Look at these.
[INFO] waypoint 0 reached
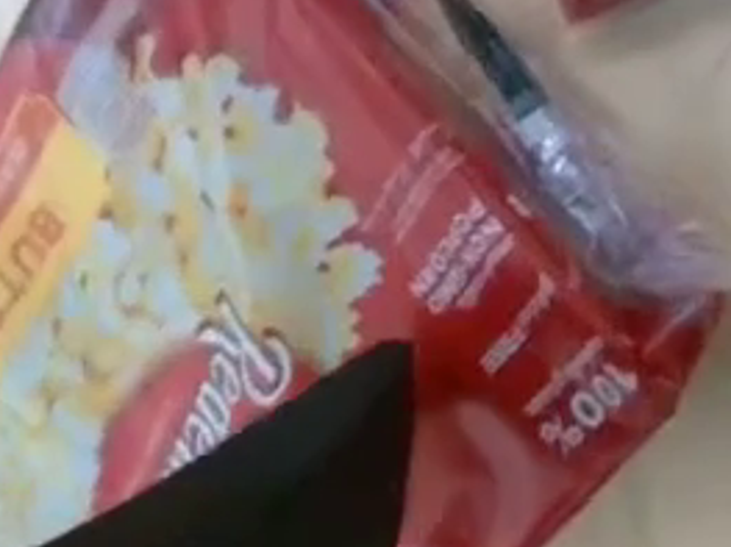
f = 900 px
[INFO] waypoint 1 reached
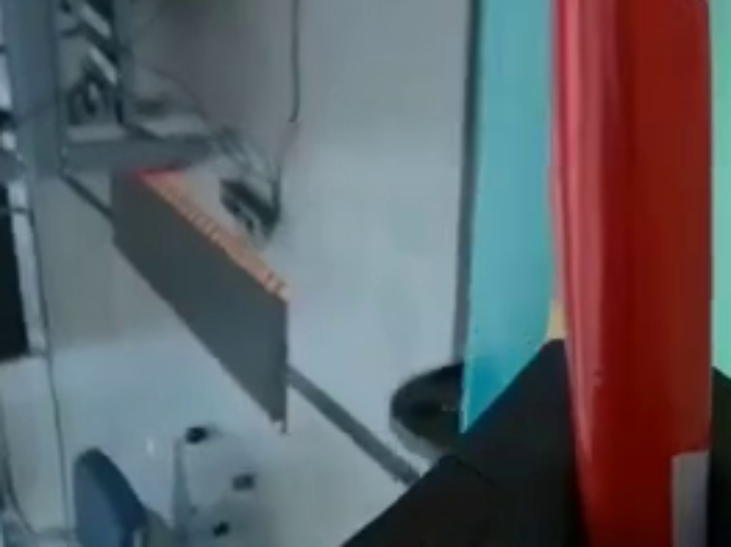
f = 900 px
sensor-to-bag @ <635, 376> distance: 6 cm
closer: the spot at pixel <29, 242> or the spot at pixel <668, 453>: the spot at pixel <668, 453>
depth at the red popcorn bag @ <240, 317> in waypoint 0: 12 cm
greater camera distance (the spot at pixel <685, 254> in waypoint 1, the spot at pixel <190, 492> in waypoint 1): the spot at pixel <190, 492> in waypoint 1
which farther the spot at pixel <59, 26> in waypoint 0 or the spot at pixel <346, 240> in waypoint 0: the spot at pixel <59, 26> in waypoint 0
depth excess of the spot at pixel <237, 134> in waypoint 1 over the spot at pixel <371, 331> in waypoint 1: 44 cm
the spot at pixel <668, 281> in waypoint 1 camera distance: 6 cm
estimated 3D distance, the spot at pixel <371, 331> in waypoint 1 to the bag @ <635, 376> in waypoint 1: 208 cm
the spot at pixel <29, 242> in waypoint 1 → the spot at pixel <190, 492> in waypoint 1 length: 206 cm
